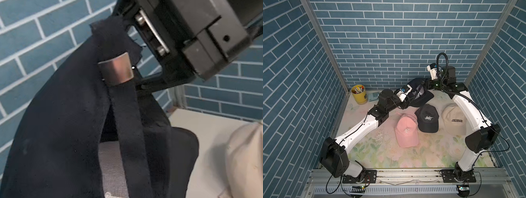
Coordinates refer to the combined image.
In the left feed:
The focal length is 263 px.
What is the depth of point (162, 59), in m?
0.157
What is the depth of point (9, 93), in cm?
46.4
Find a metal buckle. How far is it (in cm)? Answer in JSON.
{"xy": [117, 69], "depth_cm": 14.8}
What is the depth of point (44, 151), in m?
0.164
